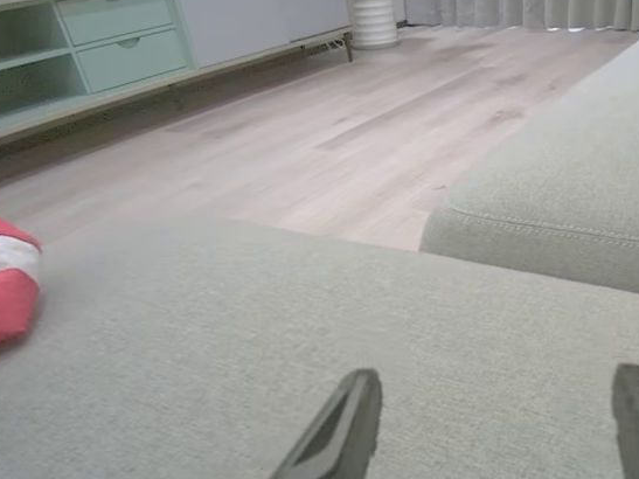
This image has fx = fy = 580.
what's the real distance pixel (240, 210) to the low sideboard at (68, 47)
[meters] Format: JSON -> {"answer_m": 1.03}
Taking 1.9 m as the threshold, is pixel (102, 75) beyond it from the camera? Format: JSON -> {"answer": true}
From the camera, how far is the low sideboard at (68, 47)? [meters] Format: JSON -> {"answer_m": 2.26}
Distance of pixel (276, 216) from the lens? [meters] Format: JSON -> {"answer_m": 1.55}
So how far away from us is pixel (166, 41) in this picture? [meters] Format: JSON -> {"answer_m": 2.51}
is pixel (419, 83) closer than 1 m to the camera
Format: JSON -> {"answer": false}
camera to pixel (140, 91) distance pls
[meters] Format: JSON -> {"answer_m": 2.45}
